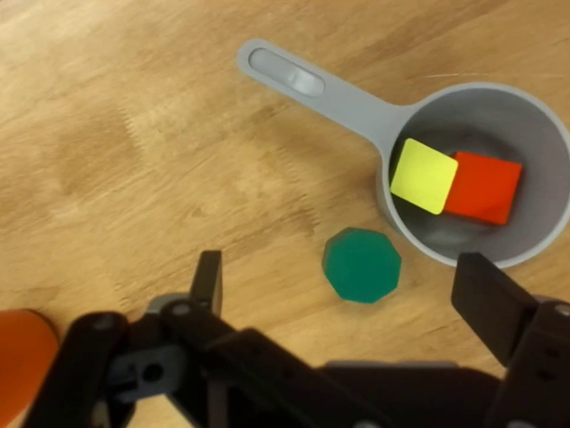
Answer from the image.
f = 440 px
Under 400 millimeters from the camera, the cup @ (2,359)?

yes

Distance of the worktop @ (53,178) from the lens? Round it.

Approximately 27 centimeters.

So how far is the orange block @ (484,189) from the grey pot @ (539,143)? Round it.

The distance is about 3 centimeters.

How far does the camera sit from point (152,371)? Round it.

I'd say 11 centimeters.

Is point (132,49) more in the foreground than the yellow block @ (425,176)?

no

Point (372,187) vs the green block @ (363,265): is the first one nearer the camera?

no

